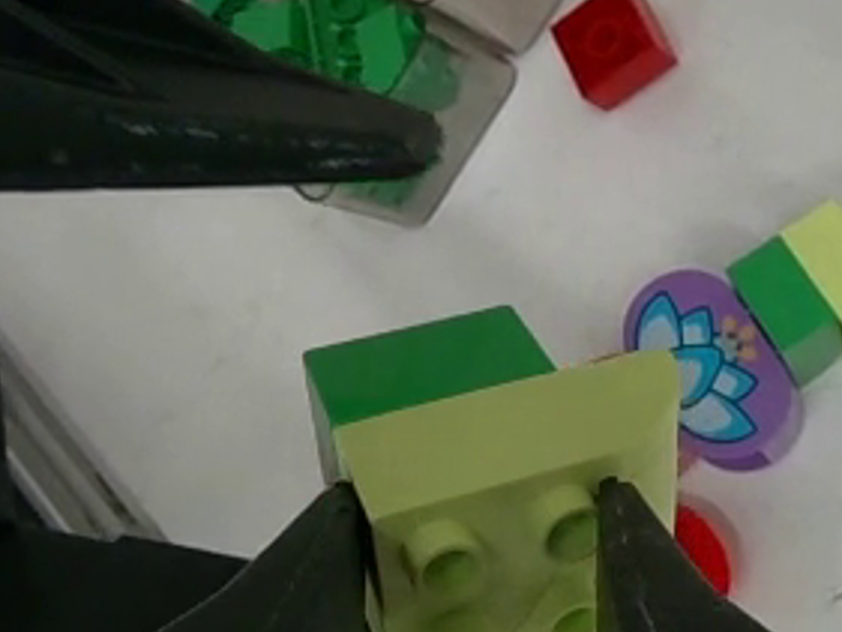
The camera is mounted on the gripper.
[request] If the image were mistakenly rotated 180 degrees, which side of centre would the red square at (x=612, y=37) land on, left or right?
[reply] Left.
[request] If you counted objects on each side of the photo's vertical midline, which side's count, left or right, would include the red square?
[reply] Right.
